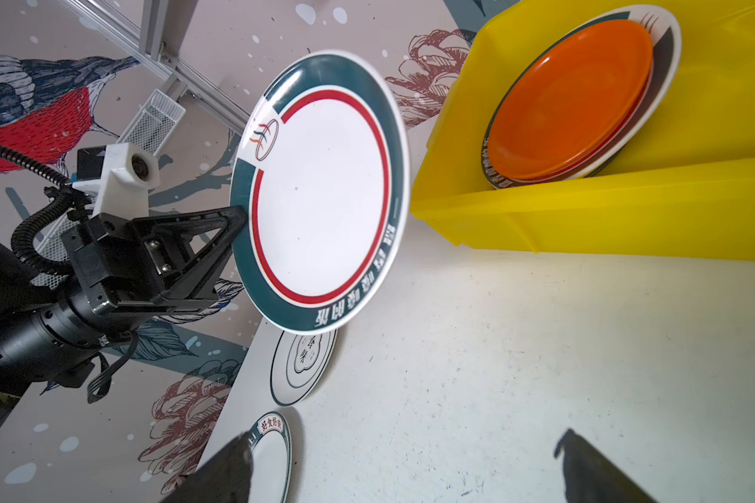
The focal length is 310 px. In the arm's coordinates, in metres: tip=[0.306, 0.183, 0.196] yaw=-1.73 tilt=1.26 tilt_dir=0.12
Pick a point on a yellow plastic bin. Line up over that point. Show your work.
Yellow plastic bin: at (731, 178)
Going straight down, the gripper lands at: (593, 498)
Gap right in the image ≈ 0.124 m
Gap up in the image ≈ 0.096 m
Image right, in the arm's axes = (cos(yaw), sin(yaw)) = (cos(-1.73), sin(-1.73)) = (-0.159, -0.987)
Image up, in the arm's axes = (-sin(yaw), cos(yaw)) = (0.987, -0.159)
Move = gap right * image right + gap up * image up = 0.124 * (-0.159, -0.987) + 0.096 * (0.987, -0.159) = (0.075, -0.138) m
New position = tip + move = (0.306, 0.183) + (0.075, -0.138) = (0.381, 0.045) m
Distance to move = sqrt(0.075^2 + (-0.138)^2) = 0.157 m
Lined up before moving (within 0.02 m)? 0.157 >= 0.02, so no
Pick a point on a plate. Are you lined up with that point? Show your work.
Plate: at (321, 166)
Going straight down, the gripper lands at: (593, 498)
Gap right in the image ≈ -0.056 m
Gap up in the image ≈ 0.171 m
Image right, in the arm's axes = (cos(yaw), sin(yaw)) = (cos(-1.73), sin(-1.73)) = (-0.159, -0.987)
Image up, in the arm's axes = (-sin(yaw), cos(yaw)) = (0.987, -0.159)
Move = gap right * image right + gap up * image up = -0.056 * (-0.159, -0.987) + 0.171 * (0.987, -0.159) = (0.178, 0.028) m
New position = tip + move = (0.306, 0.183) + (0.178, 0.028) = (0.484, 0.211) m
Distance to move = sqrt(0.178^2 + 0.028^2) = 0.180 m
Lined up (within 0.02 m)? 0.180 >= 0.02, so no
